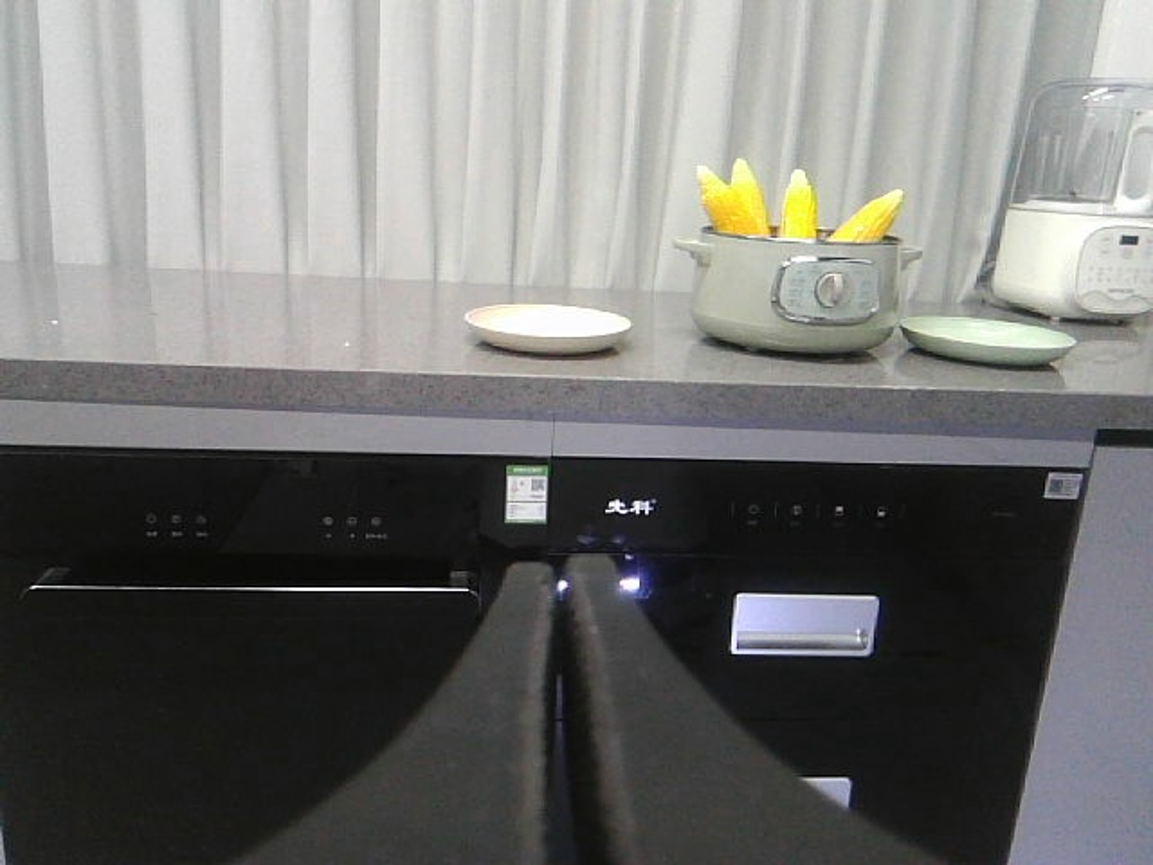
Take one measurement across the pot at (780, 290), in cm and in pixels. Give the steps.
True span ≈ 23.3 cm
Edges: (694, 288), (900, 294)
Apparent span = √((900 − 694)² + (294 − 288)²) = 206 px
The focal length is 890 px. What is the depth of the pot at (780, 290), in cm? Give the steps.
Depth = focal length × true span / apparent span = 890 × 23.3 / 206 = 100.7 cm
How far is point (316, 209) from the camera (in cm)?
144.6
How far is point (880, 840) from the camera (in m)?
0.060
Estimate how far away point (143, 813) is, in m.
0.978
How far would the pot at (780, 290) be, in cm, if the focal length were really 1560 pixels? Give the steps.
Depth = focal length × true span / apparent span = 1560 × 23.3 / 206 = 176.4 cm
